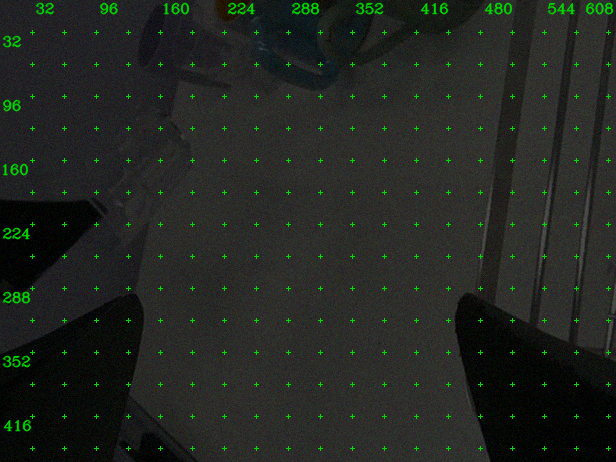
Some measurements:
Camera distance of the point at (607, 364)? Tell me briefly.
Roughly 3.7 inches.
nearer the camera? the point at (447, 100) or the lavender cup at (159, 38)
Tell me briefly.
The point at (447, 100) is the nearer one.
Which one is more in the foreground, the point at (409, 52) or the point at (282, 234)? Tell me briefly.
The point at (409, 52), I think.
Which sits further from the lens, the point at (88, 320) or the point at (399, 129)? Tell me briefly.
The point at (399, 129), I'd say.
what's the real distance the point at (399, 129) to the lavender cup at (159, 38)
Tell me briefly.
Estimated: 13.5 inches.
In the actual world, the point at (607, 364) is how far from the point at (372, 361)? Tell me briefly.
They're about 12.6 inches apart.
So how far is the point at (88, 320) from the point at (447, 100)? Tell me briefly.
My estimate is 13.2 inches.
